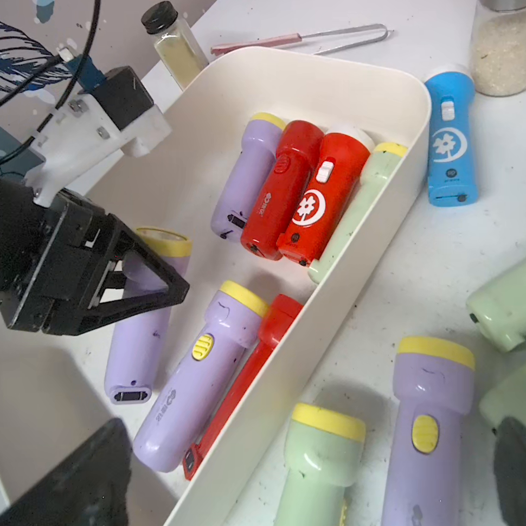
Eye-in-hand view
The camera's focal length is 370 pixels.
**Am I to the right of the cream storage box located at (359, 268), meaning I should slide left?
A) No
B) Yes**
A

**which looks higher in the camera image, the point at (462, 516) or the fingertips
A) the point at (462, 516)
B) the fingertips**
B

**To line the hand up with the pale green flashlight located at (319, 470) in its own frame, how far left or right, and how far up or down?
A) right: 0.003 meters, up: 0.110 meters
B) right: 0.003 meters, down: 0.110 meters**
B

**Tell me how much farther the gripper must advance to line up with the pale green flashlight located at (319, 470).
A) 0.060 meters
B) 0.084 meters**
A

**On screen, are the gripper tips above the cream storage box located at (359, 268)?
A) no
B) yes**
A

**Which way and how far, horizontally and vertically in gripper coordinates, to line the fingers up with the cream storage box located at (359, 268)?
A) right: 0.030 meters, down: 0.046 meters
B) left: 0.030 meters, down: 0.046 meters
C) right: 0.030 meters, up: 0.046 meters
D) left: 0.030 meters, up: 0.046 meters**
A

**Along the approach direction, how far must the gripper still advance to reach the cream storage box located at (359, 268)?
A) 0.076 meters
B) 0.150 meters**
B

